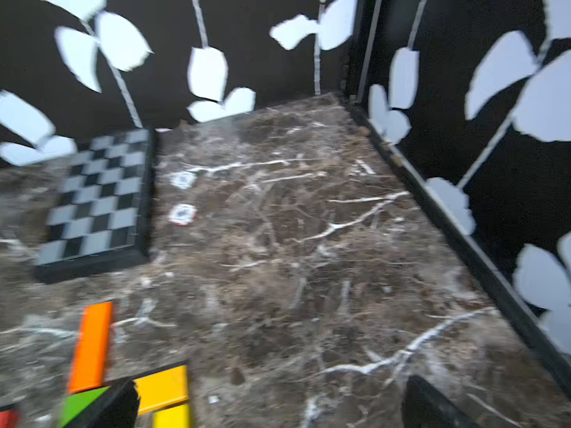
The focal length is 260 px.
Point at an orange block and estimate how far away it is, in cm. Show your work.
Position in the image: (88, 365)
Edge pixels: (76, 345), (106, 349)
Apparent span = sqrt((106 - 76)^2 + (349 - 345)^2) = 30 px
Actual span: about 3.2 cm
Depth = focal length * actual span / apparent span = 260 * 3.2 / 30 = 27.7 cm
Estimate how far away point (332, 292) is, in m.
0.312
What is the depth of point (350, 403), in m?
0.251
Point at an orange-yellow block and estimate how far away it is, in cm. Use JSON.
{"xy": [161, 387], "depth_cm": 25.6}
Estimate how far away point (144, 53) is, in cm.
45.1
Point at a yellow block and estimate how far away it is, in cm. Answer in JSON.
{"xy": [171, 425], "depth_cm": 24.7}
